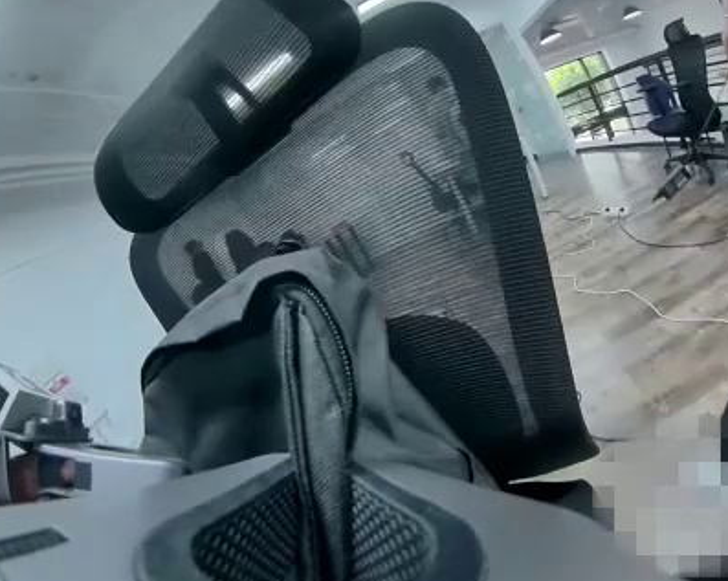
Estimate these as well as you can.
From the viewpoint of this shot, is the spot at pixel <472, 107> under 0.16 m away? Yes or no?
no
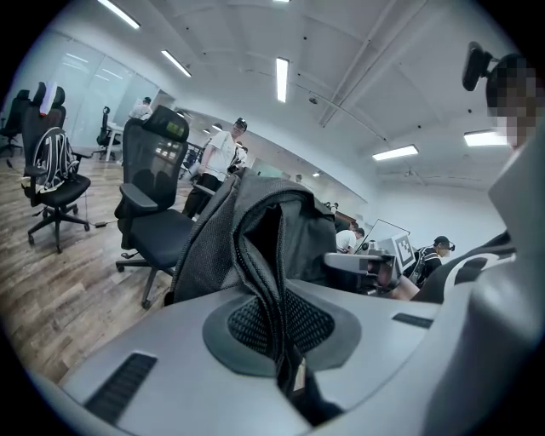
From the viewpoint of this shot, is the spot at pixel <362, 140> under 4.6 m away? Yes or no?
yes
